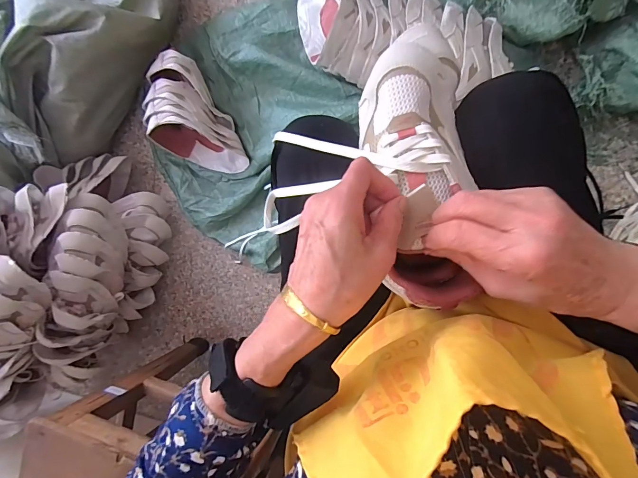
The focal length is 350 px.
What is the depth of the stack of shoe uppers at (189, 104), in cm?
79.8
